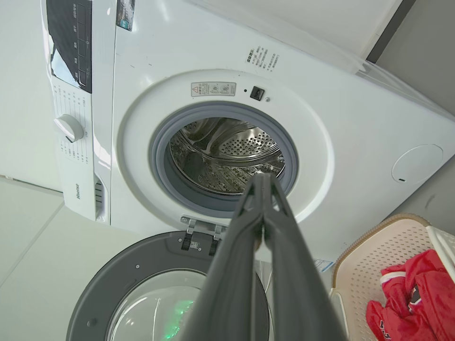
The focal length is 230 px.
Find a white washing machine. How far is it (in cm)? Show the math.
Location: (207, 97)
Edges: (54, 103), (452, 155)
Apparent size = √((452 - 54)² + (155 - 103)²) = 401 px
Actual size ≈ 82.7 cm
Distance from the camera = focal length · actual size / apparent size = 230 · 82.7 / 401 = 47.4 cm
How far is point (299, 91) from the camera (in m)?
0.406
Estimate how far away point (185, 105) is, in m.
0.443
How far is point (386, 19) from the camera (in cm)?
83.6
